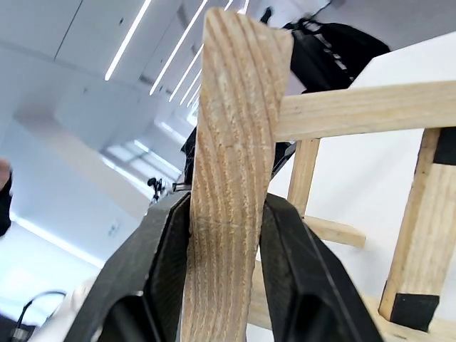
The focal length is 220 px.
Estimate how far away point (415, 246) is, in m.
0.108
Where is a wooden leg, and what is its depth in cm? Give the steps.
Location: (246, 55)
Opposite edges: (194, 174), (269, 180)
Size in pixels = sqrt((269 - 194)^2 + (180 - 174)^2) = 75 px
Physical size: about 2.8 cm
Distance from the camera = focal length * physical size / size in pixels = 220 * 2.8 / 75 = 8.2 cm
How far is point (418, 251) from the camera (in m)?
0.108
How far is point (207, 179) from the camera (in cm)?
8.2
